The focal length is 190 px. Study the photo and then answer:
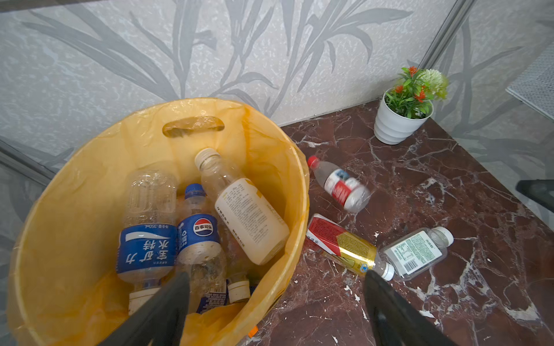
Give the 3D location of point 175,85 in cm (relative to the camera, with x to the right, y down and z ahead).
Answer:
(-24.3, -19.6, 47.0)

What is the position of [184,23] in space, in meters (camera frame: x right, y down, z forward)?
(-0.184, -0.278, 0.387)

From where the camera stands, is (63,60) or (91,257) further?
(63,60)

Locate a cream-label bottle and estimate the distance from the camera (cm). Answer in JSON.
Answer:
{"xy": [249, 219], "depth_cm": 25.3}

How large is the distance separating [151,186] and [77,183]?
0.234 feet

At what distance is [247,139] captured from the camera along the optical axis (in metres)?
0.289

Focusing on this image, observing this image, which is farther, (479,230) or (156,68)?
(479,230)

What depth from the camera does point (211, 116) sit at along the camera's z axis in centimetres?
27.4

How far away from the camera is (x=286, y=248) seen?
167mm

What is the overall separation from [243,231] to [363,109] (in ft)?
2.061

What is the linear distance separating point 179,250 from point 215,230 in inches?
1.95

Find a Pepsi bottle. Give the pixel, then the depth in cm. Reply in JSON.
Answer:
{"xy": [198, 237], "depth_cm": 25.6}

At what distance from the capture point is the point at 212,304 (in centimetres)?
24.3

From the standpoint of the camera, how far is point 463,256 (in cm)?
43.7

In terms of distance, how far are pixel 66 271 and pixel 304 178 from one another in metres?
0.247

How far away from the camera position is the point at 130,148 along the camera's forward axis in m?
0.262

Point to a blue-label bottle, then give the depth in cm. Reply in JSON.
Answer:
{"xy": [146, 240], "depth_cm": 22.8}

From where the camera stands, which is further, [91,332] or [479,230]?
[479,230]

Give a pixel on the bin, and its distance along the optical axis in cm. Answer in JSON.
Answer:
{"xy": [299, 185], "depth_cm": 20.2}

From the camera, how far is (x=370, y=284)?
0.086 meters

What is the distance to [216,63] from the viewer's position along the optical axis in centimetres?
46.4
